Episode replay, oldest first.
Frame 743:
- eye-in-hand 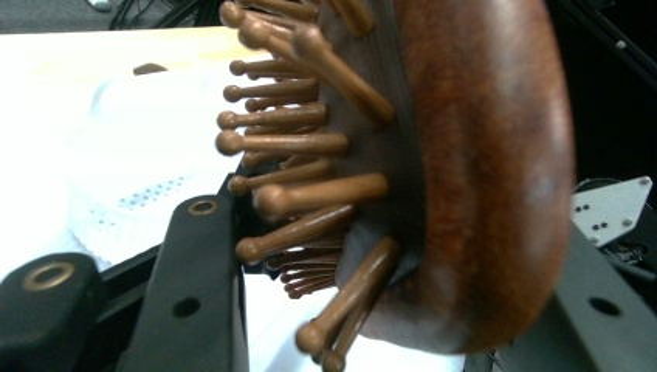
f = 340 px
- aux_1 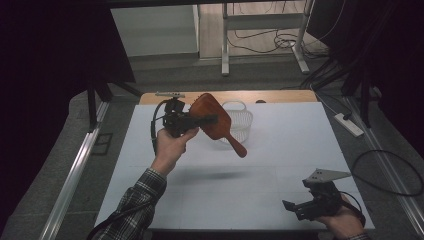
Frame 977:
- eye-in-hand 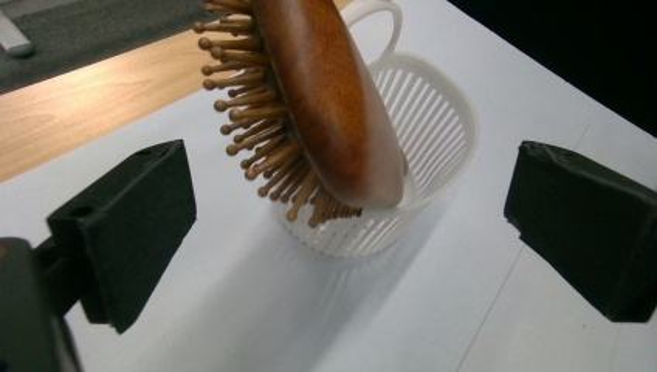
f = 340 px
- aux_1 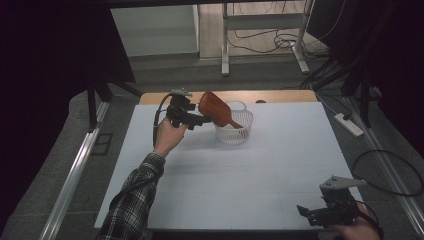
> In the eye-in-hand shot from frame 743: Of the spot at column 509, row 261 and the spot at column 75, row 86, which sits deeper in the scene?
spot at column 75, row 86
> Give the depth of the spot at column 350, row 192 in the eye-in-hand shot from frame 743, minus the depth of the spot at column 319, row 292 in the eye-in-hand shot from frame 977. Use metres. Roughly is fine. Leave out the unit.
-0.16
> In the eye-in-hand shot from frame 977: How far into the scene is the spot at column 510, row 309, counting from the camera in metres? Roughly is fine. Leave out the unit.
0.26
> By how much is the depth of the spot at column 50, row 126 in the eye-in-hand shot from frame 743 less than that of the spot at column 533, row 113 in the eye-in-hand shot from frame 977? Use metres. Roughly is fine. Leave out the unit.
0.11
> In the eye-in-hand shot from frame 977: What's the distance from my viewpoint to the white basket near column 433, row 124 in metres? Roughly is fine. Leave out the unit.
0.25
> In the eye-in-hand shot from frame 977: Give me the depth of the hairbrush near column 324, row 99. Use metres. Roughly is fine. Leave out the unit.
0.07
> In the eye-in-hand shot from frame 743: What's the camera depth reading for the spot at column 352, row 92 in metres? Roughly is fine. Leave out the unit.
0.07
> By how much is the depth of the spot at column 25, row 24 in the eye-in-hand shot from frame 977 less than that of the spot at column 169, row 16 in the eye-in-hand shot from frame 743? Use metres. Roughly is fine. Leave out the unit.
0.37
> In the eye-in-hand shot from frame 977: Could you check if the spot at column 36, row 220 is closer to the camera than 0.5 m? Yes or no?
Yes.
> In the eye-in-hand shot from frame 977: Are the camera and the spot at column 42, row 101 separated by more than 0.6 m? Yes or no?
No.
